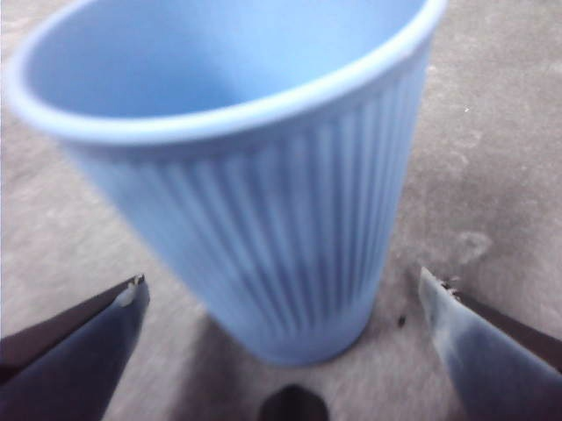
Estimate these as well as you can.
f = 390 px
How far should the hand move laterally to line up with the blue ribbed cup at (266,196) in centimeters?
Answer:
Approximately 0.3 cm to the left.
